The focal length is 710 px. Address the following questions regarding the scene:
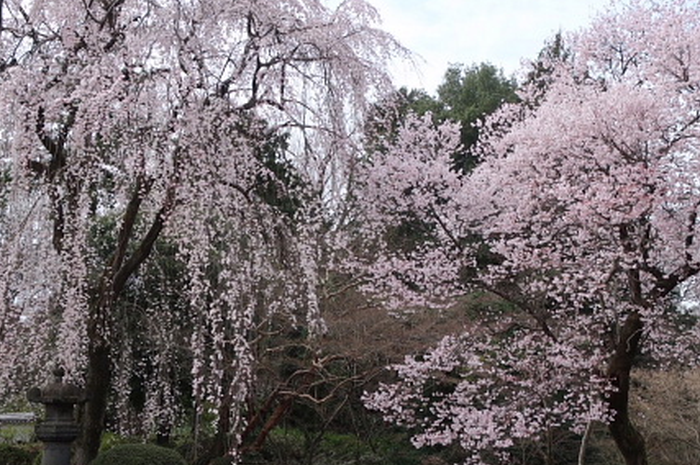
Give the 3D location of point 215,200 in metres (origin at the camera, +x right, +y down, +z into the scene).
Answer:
(-1.43, -0.34, 7.44)

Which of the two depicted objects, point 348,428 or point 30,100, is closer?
point 30,100

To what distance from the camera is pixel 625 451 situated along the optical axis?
9995 mm

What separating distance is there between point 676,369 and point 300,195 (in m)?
10.1

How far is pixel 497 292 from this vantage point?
1071 centimetres

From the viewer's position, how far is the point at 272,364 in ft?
41.7

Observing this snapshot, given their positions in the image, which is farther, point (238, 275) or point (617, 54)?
point (617, 54)

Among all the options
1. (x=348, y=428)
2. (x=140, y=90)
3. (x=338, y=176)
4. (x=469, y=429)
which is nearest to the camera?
(x=140, y=90)

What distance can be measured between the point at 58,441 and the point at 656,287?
784 centimetres

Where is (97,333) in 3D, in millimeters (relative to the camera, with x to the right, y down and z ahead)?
(-3027, 1207, 8374)

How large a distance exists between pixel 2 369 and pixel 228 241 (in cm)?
276

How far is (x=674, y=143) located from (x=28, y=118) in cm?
757

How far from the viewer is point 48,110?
23.2 ft

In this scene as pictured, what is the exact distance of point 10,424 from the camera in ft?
69.3

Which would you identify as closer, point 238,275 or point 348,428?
point 238,275

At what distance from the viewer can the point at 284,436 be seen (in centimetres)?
1508

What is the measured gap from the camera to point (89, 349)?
8598 mm

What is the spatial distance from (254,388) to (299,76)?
646cm

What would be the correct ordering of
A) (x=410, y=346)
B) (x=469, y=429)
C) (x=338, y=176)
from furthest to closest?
(x=410, y=346) > (x=469, y=429) > (x=338, y=176)

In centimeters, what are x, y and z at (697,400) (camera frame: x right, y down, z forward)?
(692, 335, 1444)

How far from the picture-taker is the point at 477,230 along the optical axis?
11.8 meters

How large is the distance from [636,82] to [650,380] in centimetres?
796

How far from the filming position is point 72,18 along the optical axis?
291 inches
